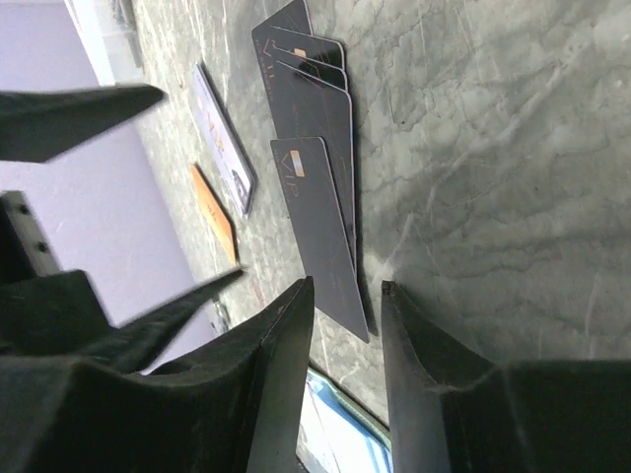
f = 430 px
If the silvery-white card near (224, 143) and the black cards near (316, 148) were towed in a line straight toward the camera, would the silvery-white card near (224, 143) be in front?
no

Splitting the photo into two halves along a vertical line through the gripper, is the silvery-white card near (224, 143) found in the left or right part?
left

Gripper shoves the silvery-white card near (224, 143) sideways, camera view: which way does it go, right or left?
left

